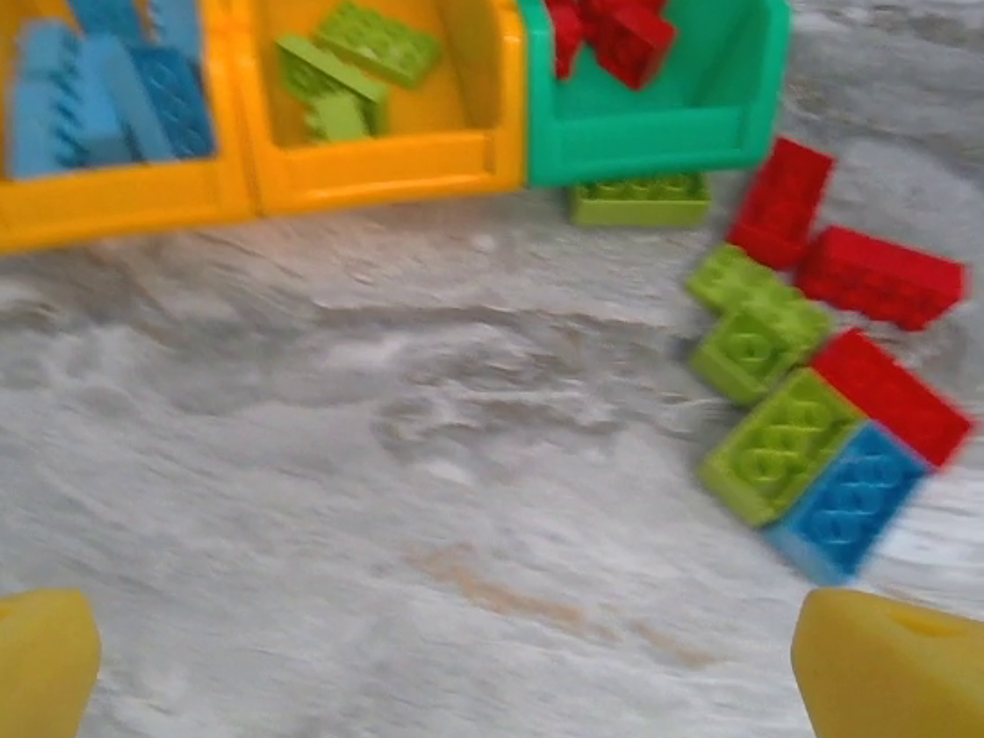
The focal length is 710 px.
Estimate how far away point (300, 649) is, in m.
0.26
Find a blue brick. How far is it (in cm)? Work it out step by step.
Position in the image: (832, 525)
Opposite edges: (817, 476), (881, 532)
Size in pixels = √((881 - 817)² + (532 - 476)²) = 85 px
Physical size ≈ 3.1 cm
Depth = focal length · physical size / size in pixels = 710 · 3.1 / 85 = 25.9 cm
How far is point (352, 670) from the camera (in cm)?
26.1
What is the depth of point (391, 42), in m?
0.37
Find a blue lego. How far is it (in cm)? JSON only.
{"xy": [171, 0], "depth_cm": 34.4}
